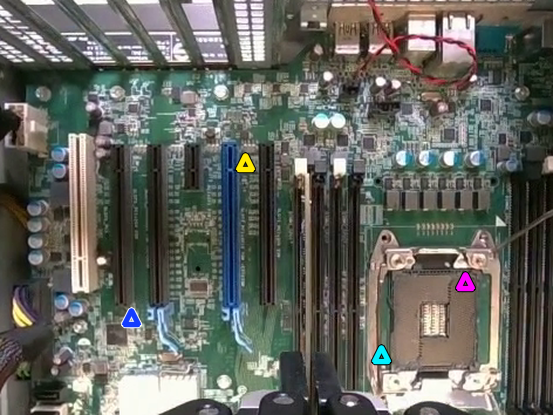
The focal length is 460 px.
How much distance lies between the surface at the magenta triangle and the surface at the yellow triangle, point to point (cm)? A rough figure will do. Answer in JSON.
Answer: {"result_cm": 14}
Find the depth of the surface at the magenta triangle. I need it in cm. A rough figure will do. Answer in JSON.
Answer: {"result_cm": 26}
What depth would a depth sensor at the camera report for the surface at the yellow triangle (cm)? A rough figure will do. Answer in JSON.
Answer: {"result_cm": 26}
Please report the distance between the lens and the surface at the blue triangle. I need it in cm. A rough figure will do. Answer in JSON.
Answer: {"result_cm": 26}
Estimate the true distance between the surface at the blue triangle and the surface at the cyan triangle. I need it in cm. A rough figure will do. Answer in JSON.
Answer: {"result_cm": 14}
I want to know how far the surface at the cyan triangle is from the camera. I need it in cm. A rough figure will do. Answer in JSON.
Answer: {"result_cm": 26}
